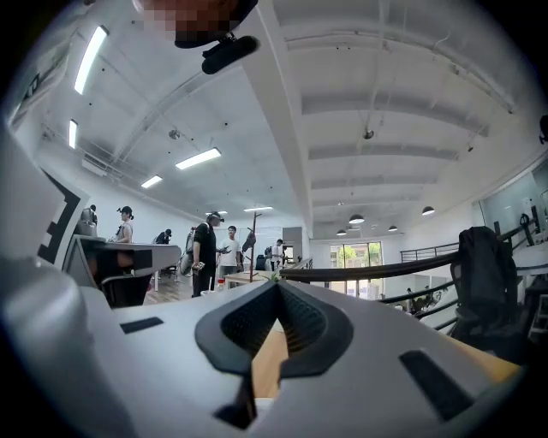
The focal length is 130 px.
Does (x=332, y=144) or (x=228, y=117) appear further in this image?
(x=332, y=144)

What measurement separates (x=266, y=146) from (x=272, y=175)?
1.189 metres

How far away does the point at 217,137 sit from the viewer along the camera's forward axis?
8.069 ft

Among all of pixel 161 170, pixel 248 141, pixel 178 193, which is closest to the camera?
pixel 248 141

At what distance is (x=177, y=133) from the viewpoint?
1.492 m

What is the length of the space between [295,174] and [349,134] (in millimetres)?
2001

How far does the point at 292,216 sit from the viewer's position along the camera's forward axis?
18.043ft

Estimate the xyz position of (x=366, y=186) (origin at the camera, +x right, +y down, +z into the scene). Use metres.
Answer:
(3.214, -1.069, 4.020)

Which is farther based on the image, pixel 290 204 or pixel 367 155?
pixel 290 204

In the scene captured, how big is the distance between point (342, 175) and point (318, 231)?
2.956 meters

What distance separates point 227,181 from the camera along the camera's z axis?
422.1cm

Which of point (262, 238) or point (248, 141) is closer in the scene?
point (248, 141)

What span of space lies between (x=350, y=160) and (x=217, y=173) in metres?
3.943

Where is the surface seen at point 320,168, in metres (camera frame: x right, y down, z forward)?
(1.302, -1.424, 3.533)

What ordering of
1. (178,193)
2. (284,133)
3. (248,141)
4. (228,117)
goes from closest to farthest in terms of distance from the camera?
(284,133) → (228,117) → (248,141) → (178,193)

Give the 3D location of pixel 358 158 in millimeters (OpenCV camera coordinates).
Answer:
(2223, -1574, 2981)

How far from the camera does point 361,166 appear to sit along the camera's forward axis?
128.30 inches

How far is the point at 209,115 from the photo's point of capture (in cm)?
192.6

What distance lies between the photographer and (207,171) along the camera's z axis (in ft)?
11.883

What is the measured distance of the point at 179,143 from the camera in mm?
2437

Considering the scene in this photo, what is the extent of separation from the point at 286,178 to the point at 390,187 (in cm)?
396.0

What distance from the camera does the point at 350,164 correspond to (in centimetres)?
326.8

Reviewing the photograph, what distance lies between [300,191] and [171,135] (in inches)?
87.79
